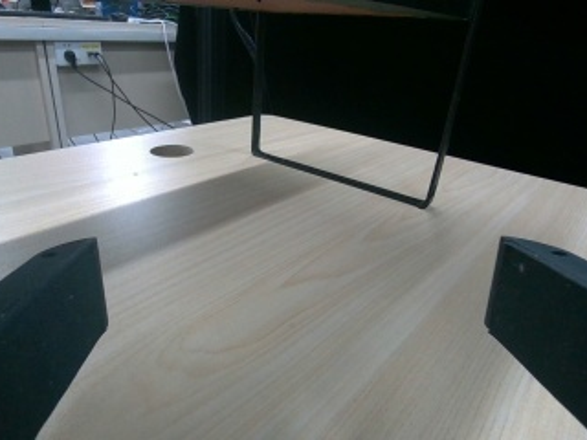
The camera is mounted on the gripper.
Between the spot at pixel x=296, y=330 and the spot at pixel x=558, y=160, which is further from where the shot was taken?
The spot at pixel x=558, y=160.
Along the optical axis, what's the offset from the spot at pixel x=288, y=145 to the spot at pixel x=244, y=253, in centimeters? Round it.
-25 cm.
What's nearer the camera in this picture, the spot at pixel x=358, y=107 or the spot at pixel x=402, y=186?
The spot at pixel x=402, y=186.
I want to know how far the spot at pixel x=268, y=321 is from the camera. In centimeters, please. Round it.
21 cm.
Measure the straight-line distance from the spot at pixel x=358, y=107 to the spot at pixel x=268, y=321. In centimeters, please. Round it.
97 cm.
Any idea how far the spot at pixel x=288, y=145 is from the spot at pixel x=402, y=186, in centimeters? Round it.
17 cm.
